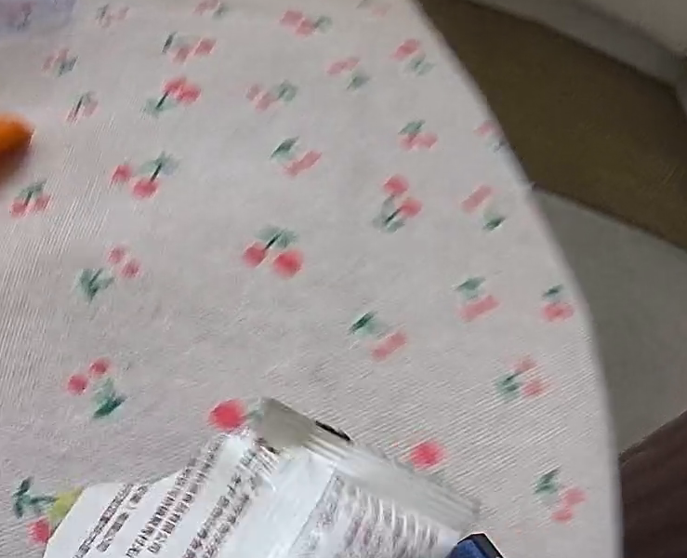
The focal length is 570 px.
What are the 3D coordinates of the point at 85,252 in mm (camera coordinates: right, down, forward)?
(-63, -8, 131)

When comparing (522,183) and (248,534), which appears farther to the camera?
(522,183)

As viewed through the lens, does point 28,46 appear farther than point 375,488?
Yes

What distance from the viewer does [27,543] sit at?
94 mm

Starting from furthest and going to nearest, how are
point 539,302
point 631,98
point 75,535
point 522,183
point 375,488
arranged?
point 631,98 > point 522,183 > point 539,302 > point 375,488 > point 75,535

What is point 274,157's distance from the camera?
16.1cm

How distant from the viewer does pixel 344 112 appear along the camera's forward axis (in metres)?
0.179

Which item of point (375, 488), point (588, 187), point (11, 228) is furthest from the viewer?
point (588, 187)

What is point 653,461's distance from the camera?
22.5cm

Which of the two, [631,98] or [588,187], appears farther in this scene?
[631,98]

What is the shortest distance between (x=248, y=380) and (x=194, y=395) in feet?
0.041

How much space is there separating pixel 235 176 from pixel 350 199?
0.032 metres

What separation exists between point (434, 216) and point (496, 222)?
2.1 centimetres

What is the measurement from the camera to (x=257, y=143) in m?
0.162

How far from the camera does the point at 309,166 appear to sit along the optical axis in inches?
6.38

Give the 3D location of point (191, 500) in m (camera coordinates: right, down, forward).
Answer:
(-0.026, 0.039, 0.093)

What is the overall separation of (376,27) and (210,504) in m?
0.188

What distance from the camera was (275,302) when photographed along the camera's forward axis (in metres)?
0.136

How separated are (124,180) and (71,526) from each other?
0.093m

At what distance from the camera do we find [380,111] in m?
0.183

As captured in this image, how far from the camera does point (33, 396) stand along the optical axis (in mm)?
110

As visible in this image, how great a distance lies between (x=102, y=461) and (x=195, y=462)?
24 mm

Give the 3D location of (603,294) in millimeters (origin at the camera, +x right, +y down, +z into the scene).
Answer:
(261, 5, 533)
